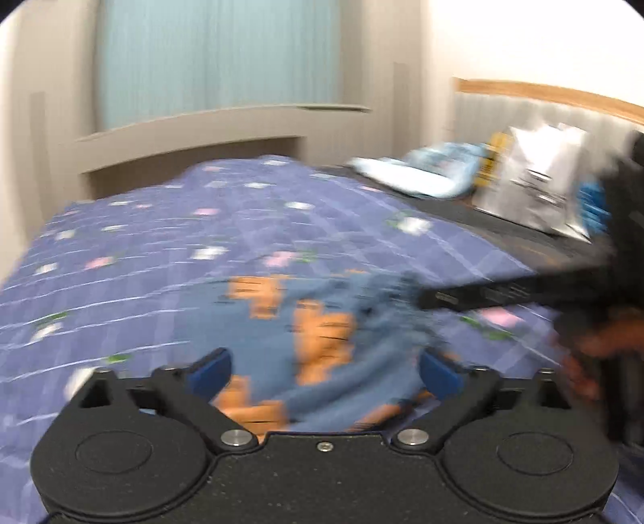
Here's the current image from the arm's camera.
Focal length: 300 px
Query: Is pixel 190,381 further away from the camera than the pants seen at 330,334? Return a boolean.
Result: False
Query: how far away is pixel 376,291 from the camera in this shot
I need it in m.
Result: The camera is 0.26m from pixel 376,291.
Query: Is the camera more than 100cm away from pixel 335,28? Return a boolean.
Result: True
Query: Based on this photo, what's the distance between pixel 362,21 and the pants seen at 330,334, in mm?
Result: Straight line: 2325mm.
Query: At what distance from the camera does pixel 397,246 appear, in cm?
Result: 45cm.
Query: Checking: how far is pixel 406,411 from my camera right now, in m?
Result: The camera is 0.19m from pixel 406,411.
